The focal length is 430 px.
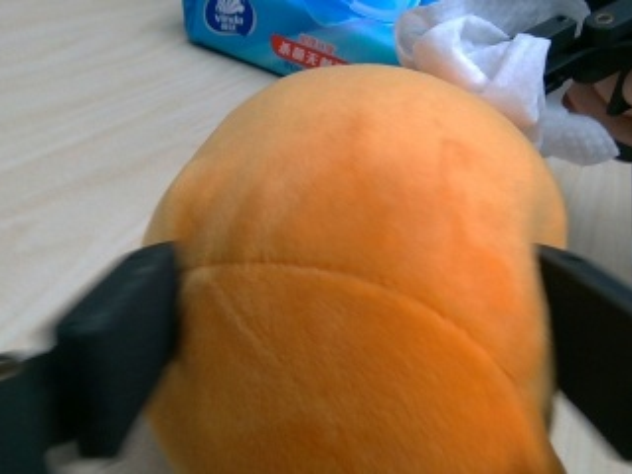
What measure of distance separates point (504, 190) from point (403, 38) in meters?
0.07

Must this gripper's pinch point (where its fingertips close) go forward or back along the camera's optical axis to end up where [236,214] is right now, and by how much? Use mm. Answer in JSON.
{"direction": "back", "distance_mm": 35}

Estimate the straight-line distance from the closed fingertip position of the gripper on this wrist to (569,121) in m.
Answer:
0.10

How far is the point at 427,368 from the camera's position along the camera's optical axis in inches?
2.58

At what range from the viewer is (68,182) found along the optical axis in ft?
0.63

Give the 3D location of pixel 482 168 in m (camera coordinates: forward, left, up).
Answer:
(0.081, -0.031, 0.013)

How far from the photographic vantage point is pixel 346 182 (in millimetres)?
75

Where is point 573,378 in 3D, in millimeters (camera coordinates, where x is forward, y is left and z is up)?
(77, -46, -25)

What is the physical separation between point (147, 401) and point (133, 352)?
1.2cm

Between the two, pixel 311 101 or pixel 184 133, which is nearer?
pixel 311 101

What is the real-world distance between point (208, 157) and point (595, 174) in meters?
0.36

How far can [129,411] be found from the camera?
6.6 cm

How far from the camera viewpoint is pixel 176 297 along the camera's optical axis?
80mm

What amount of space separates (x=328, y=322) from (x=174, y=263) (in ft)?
0.11

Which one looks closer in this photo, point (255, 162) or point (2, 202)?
point (255, 162)

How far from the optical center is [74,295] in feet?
0.52

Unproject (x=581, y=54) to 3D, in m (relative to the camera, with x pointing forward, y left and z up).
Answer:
(0.134, -0.083, 0.057)

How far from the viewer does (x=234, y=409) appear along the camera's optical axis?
7.2cm

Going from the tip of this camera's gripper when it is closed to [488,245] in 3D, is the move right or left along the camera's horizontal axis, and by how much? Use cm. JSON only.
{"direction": "right", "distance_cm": 2.3}

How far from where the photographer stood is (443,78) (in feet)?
0.40

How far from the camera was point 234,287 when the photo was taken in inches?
2.94

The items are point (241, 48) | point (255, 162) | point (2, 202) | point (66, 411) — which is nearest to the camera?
point (66, 411)

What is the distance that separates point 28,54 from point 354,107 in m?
0.26

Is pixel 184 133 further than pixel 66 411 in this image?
Yes

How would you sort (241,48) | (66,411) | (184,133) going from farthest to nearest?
(241,48), (184,133), (66,411)

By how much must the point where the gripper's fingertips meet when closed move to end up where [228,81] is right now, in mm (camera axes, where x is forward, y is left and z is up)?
(174, 67, 112)
